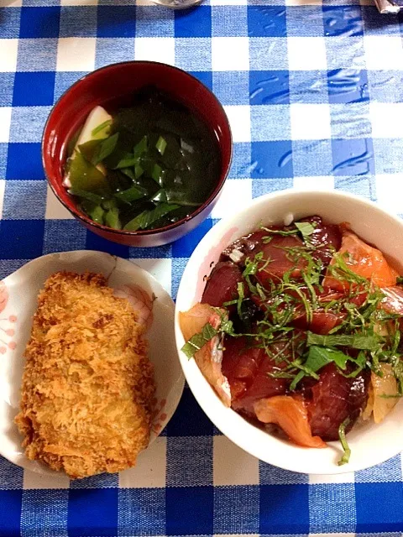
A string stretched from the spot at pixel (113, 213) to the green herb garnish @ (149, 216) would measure 23 mm.
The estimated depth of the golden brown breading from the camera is 564 mm.
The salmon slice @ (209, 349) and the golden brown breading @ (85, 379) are 92 mm apart.
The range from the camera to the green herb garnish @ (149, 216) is 575 mm.
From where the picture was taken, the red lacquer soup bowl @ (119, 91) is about 593 mm away.
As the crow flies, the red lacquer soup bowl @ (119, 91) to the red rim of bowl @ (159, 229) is 107 mm.
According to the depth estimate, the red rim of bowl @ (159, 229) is 544 mm from the camera.
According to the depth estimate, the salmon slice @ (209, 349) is 518 mm from the camera.
